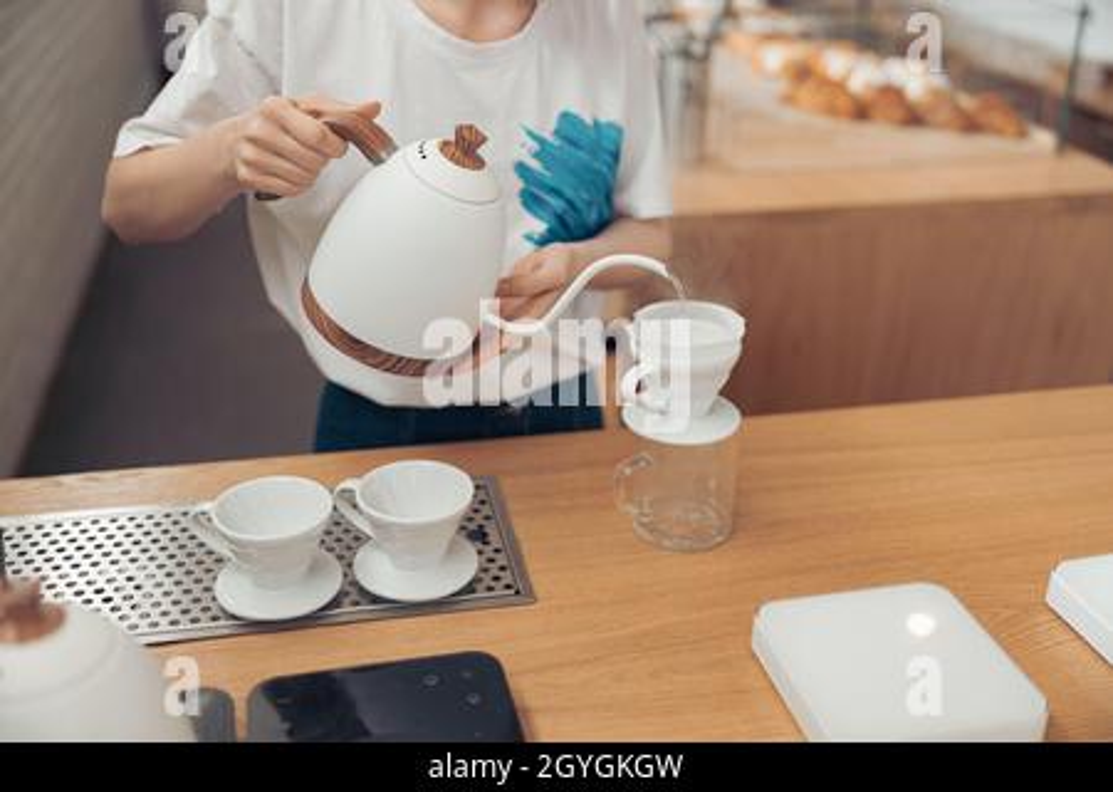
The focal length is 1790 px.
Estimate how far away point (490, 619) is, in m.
1.13
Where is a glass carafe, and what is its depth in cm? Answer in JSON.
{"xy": [683, 483], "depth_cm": 133.6}
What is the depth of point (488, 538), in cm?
121.2
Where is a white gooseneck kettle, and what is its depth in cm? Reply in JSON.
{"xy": [411, 261], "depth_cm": 111.9}
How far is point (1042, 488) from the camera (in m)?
1.29
